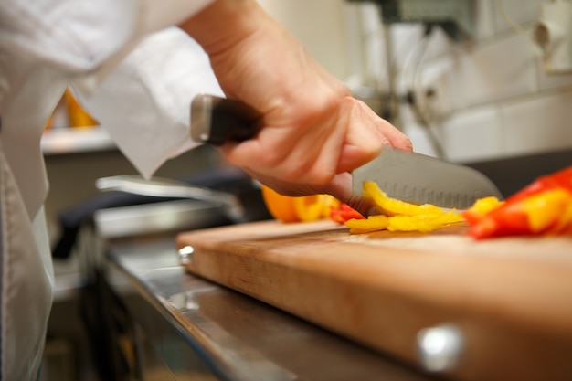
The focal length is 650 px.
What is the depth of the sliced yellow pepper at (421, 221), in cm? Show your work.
Edge pixels: (387, 225), (464, 219)
Physical size across the line of sight: about 6.7 cm
Size in the image = sqrt((464 - 387)^2 + (225 - 219)^2) = 77 px
Distance from the camera = focal length * physical size / size in the image = 650 * 6.7 / 77 = 56.6 cm
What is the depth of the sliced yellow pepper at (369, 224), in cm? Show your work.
Edge pixels: (345, 224), (388, 217)
Physical size across the line of sight: about 4.0 cm
Size in the image = sqrt((388 - 345)^2 + (224 - 217)^2) = 44 px
Distance from the camera = focal length * physical size / size in the image = 650 * 4.0 / 44 = 59.1 cm
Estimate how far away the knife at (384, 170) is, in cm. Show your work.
Edge pixels: (190, 110), (500, 198)
Physical size across the line of sight: about 31.8 cm
Size in the image = sqrt((500 - 190)^2 + (198 - 110)^2) = 322 px
Distance from the camera = focal length * physical size / size in the image = 650 * 31.8 / 322 = 64.2 cm
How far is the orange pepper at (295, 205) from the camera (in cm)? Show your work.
Edge pixels: (261, 192), (339, 204)
Physical size across the line of sight: about 11.0 cm
Size in the image = sqrt((339 - 261)^2 + (204 - 192)^2) = 79 px
Distance from the camera = focal length * physical size / size in the image = 650 * 11.0 / 79 = 90.5 cm
